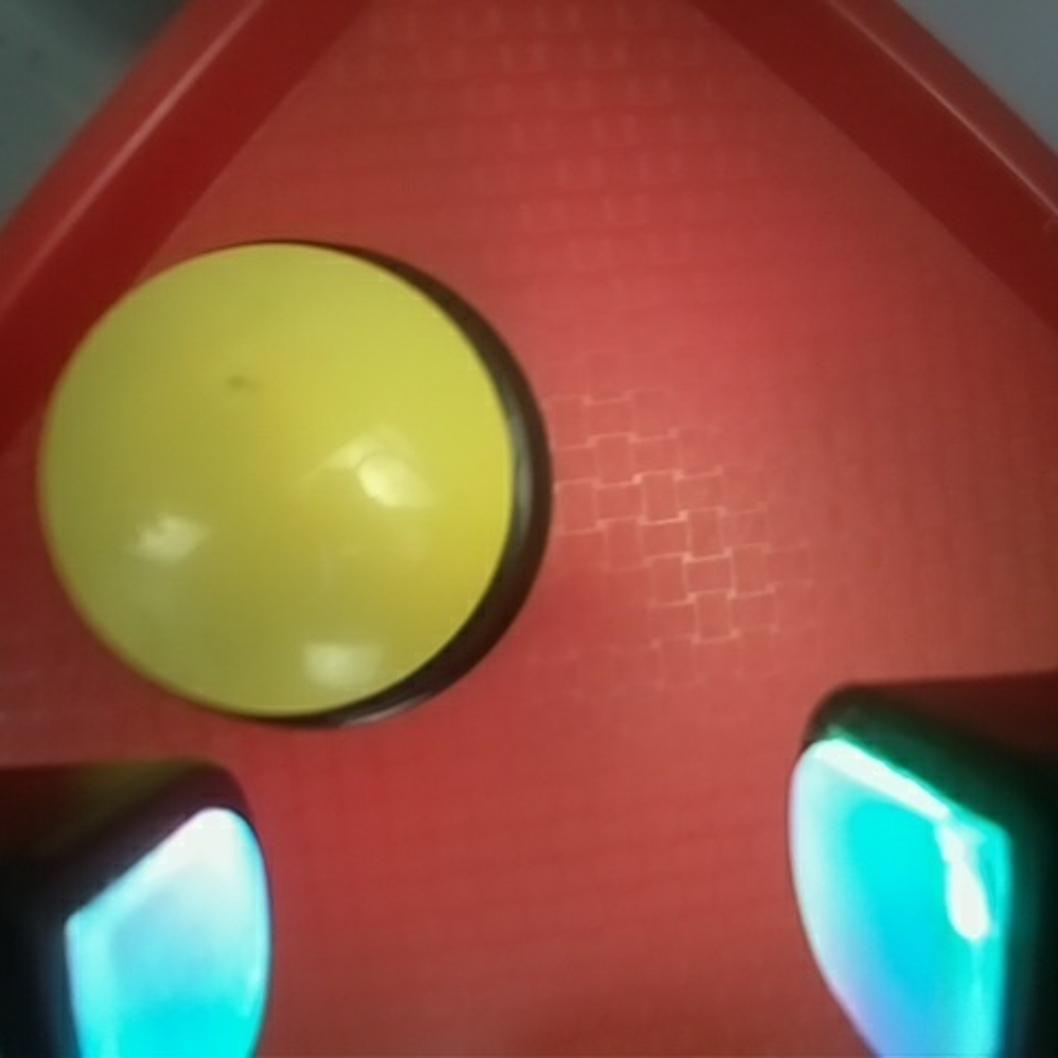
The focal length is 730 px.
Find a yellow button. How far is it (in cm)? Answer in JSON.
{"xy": [278, 477], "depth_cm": 10.3}
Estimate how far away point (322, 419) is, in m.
0.104
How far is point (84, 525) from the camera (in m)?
0.102
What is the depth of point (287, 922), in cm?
13.9
